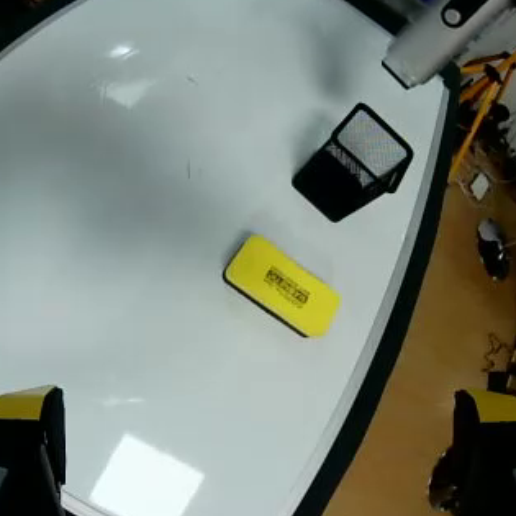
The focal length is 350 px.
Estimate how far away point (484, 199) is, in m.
1.80
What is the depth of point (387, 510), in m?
1.07
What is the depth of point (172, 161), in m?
0.34
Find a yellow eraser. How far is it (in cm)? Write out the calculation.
Position in the image: (259, 271)
Edge pixels: (237, 254), (330, 323)
Size in the image = √((330 − 237)² + (323 − 254)²) = 116 px
Actual size ≈ 11.0 cm
Distance from the camera = focal length × actual size ÷ size in the image = 350 × 11.0 ÷ 116 = 33.2 cm
